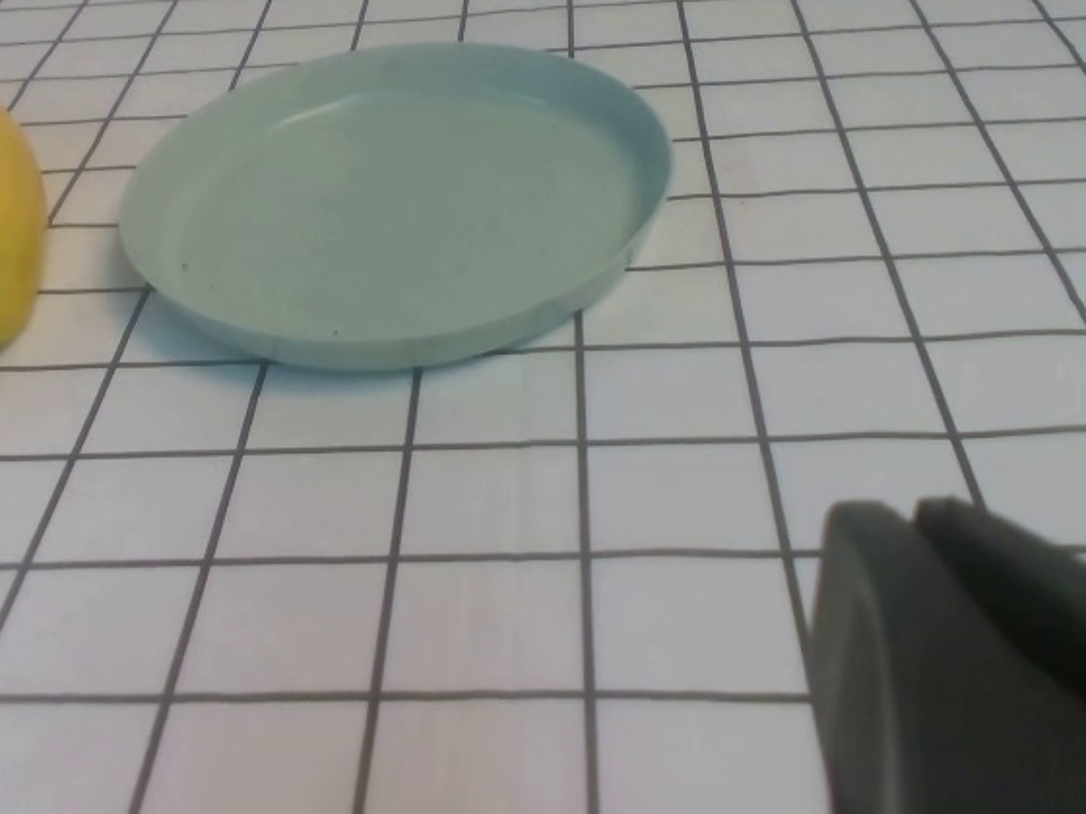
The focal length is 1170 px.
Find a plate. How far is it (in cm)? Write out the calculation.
Position in the image: (400, 204)
Edge pixels: (121, 233), (667, 181)
Size in pixels = √((667 - 121)² + (233 - 181)²) = 548 px
Real size ≈ 18.4 cm
Distance from the camera = focal length × real size / size in pixels = 1170 × 18.4 / 548 = 39.3 cm
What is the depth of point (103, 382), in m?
0.364
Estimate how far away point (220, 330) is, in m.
0.359
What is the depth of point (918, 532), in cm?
10.7
